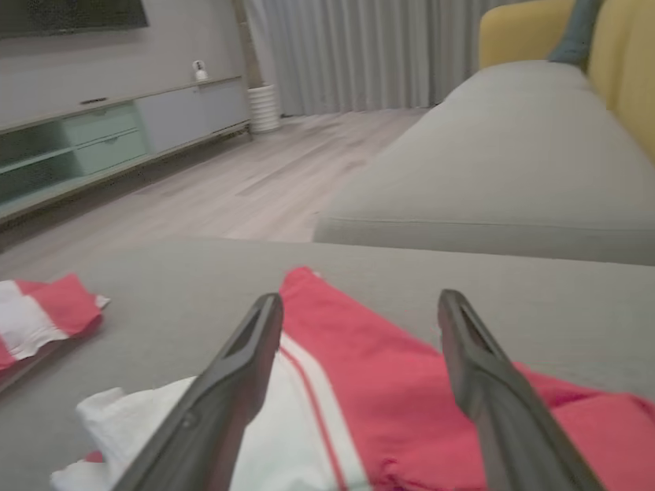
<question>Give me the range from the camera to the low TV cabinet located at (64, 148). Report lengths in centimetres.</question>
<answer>The low TV cabinet located at (64, 148) sits about 208.3 centimetres away.</answer>
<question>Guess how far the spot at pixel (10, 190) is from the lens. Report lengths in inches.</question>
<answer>That's 77.5 inches.</answer>
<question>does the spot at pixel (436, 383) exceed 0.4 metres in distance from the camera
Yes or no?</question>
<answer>No</answer>
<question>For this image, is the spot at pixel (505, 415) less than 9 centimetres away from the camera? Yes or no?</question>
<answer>Yes</answer>
